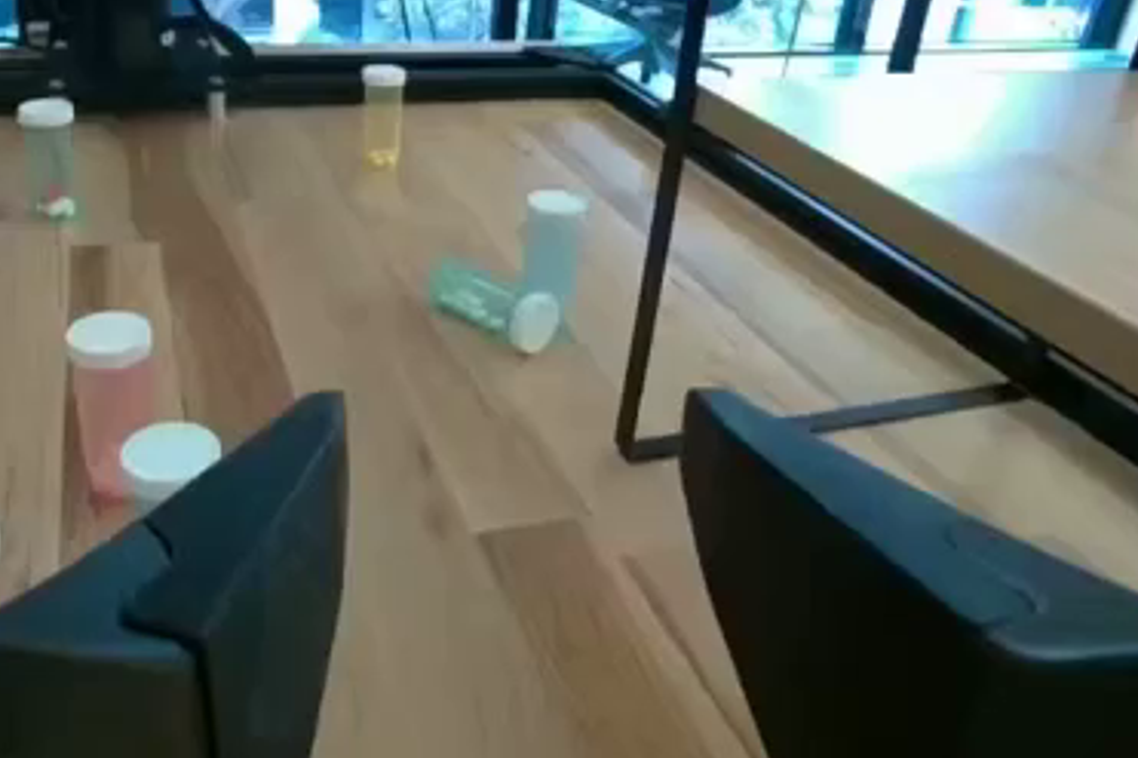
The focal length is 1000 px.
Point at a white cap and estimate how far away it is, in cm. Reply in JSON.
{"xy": [105, 336], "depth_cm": 31.4}
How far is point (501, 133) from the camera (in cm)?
71.4
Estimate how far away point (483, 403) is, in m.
0.405
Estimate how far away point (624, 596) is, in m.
0.312
